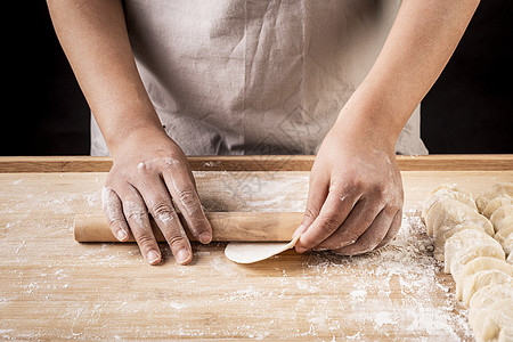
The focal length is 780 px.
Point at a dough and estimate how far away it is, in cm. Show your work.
Location: (255, 251)
Endpoints: (225, 254), (294, 245)
Apparent size = √((294 − 225)² + (254 − 245)²) = 70 px
Physical size ≈ 8.1 cm
Depth = focal length × physical size ÷ apparent size = 780 × 8.1 ÷ 70 = 90.3 cm
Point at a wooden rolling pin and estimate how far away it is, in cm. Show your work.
Location: (216, 219)
Endpoints: (74, 230), (300, 221)
Apparent size = √((300 − 74)² + (230 − 221)²) = 226 px
Physical size ≈ 26.6 cm
Depth = focal length × physical size ÷ apparent size = 780 × 26.6 ÷ 226 = 91.8 cm
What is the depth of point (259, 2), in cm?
104.9
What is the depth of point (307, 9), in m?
1.055
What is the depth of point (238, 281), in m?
0.871
